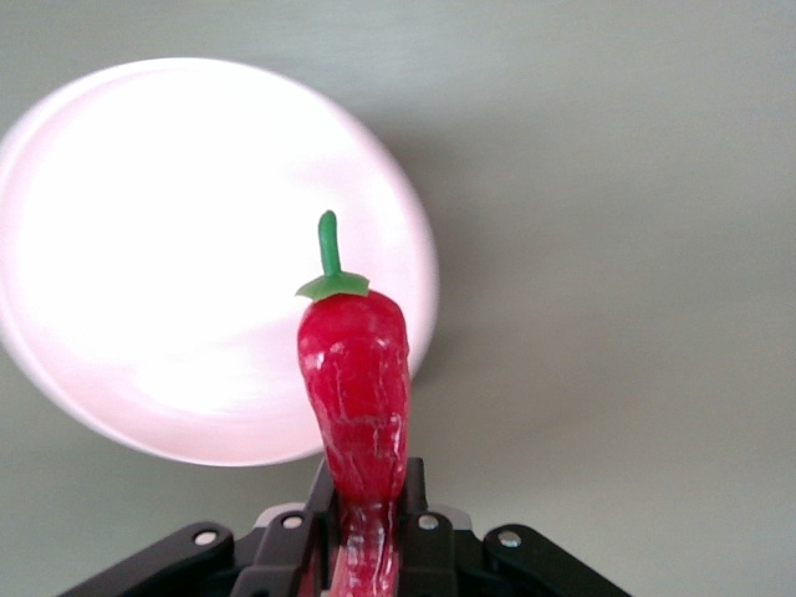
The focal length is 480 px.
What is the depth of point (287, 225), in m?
0.230
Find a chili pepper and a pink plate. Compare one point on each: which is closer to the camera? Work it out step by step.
Chili pepper: at (358, 398), depth ≈ 12.6 cm
Pink plate: at (151, 248), depth ≈ 22.9 cm
Comparison: 12.6 < 22.9
Answer: chili pepper
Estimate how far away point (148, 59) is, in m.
0.206
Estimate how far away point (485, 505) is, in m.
0.318
